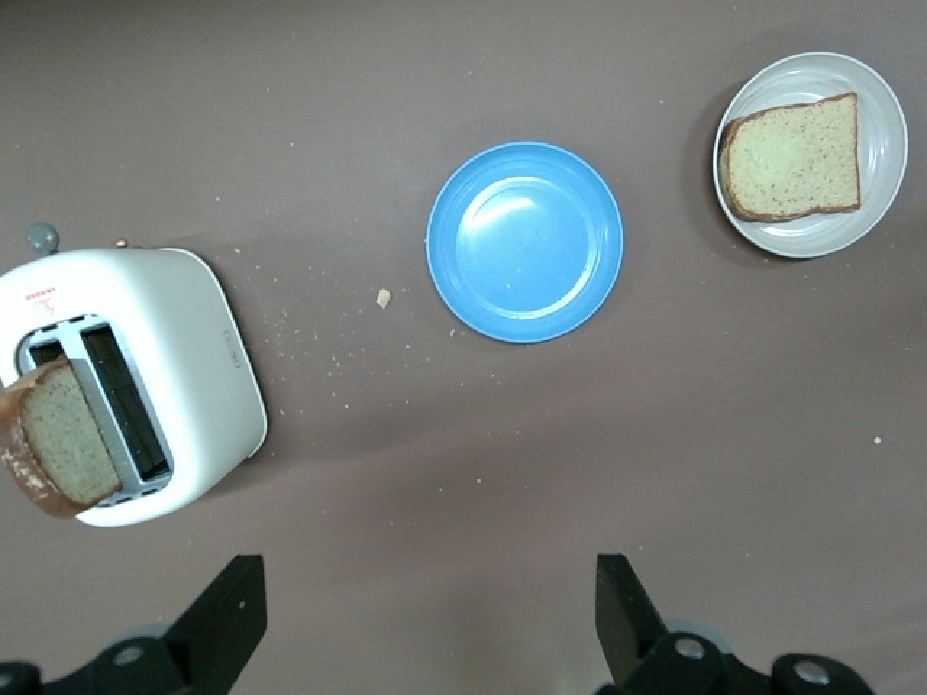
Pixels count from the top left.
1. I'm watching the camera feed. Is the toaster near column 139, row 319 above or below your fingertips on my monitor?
above
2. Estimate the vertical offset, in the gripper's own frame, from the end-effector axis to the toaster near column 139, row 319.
up by 2.6 inches
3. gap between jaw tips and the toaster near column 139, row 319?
14.6 inches
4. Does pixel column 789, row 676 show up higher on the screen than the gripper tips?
no
